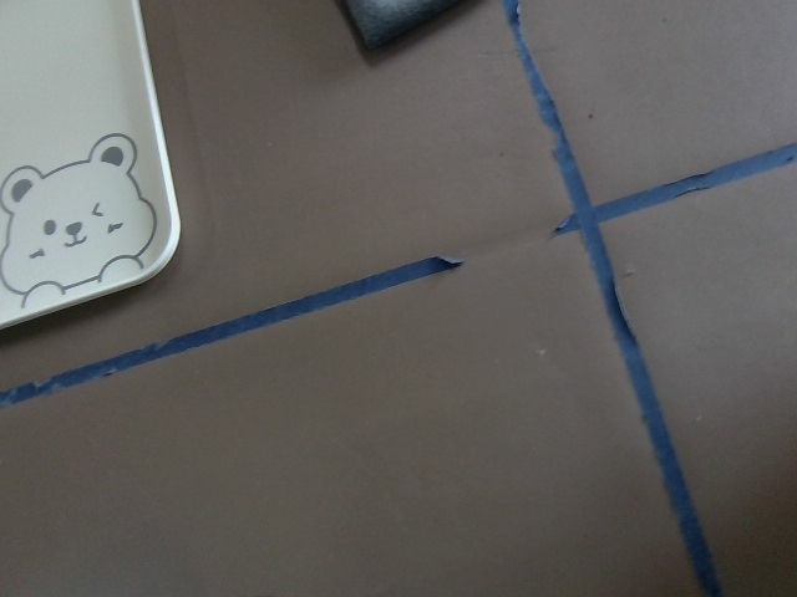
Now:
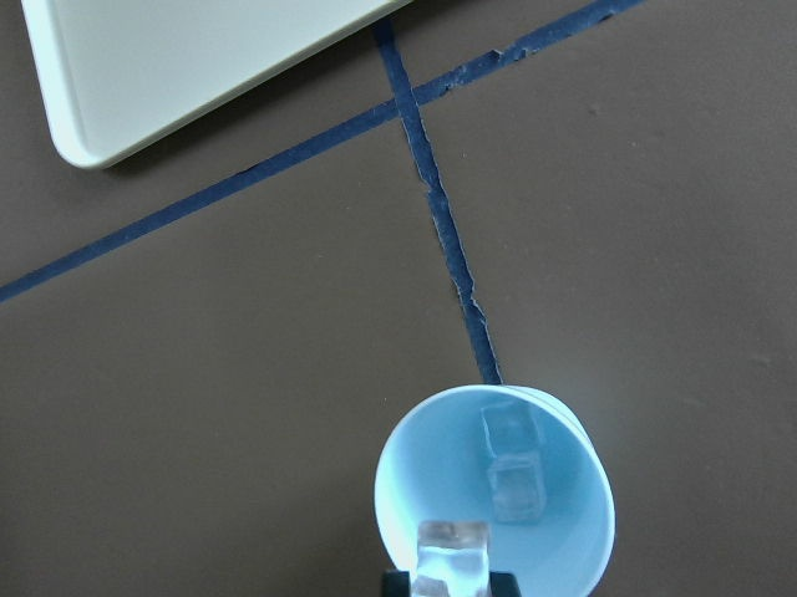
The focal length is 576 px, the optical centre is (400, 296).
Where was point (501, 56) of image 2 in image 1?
[38, 387]
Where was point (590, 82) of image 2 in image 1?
[92, 421]
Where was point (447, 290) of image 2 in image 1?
out of view
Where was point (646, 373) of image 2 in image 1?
out of view
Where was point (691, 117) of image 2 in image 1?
[148, 459]
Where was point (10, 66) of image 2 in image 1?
out of view
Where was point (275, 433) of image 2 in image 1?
out of view
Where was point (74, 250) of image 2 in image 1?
out of view
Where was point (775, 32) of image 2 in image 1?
[203, 407]
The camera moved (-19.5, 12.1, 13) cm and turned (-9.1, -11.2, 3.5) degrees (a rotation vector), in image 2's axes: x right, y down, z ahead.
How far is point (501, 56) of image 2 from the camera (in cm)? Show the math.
Match in image 1: (38, 387)
Lens distortion: small
Without the rotation = (38, 387) rotated by (9.1, 11.2, -3.5) degrees = (186, 307)
Shift in x = 186 - 501 = -315 px
Pixels from centre = 186 - 400 = -214 px
Depth = (focal length * move right - pixels from centre * move ahead) / shift = (576 * (-19.5) - (-214) * 13) / (-315) = (-11232 - (-2782)) / (-315) = -8450 / (-315) = 26.8 cm
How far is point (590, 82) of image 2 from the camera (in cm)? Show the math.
Match in image 1: (92, 421)
Lens distortion: small
Without the rotation = (92, 421) rotated by (9.1, 11.2, -3.5) degrees = (234, 335)
Shift in x = 234 - 590 = -356 px
Pixels from centre = 234 - 400 = -166 px
Depth = (focal length * move right - pixels from centre * move ahead) / shift = (576 * (-19.5) - (-166) * 13) / (-356) = (-11232 - (-2158)) / (-356) = -9074 / (-356) = 25.5 cm
